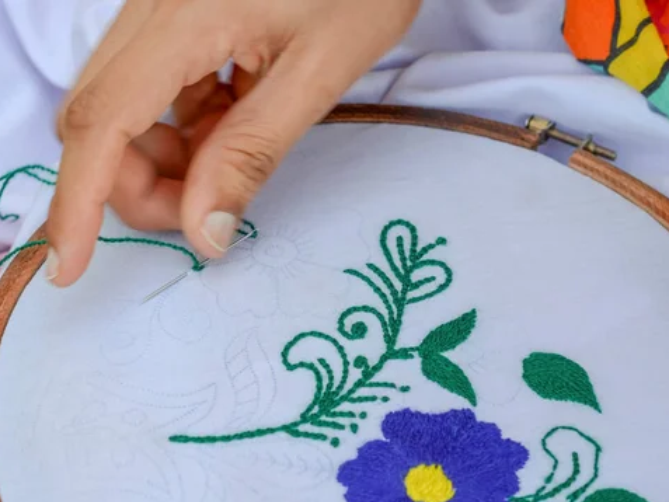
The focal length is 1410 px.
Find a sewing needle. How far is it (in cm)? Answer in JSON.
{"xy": [191, 271], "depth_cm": 40.8}
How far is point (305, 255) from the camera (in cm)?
41.2
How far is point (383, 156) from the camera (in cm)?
44.1
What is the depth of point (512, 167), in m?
0.435
